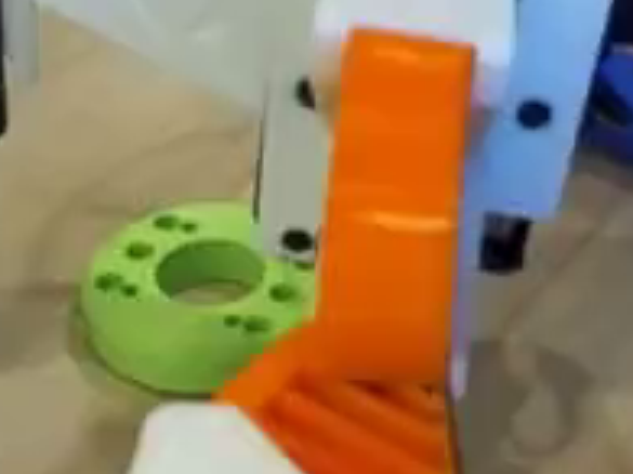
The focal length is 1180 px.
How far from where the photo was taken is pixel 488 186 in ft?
0.803

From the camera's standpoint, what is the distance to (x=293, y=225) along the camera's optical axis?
10.53 inches

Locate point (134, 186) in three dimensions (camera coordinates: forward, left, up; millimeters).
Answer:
(507, 74, 21)

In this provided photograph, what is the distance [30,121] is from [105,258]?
13.6 cm

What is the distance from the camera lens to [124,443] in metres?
0.387

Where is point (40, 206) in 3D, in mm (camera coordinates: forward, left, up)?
(495, 110, 12)

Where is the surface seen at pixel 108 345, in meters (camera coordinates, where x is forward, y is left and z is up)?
(0.407, 0.068, -0.037)

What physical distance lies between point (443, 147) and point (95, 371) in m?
0.274

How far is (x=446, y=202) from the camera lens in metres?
0.161

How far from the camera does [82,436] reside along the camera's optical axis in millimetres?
391

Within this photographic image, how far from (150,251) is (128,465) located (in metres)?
0.091

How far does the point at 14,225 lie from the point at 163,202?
0.058 meters

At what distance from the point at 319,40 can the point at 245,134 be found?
0.359m

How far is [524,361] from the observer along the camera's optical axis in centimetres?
41.8

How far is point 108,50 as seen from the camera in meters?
0.605

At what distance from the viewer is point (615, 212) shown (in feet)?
1.620

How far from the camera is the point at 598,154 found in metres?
0.532
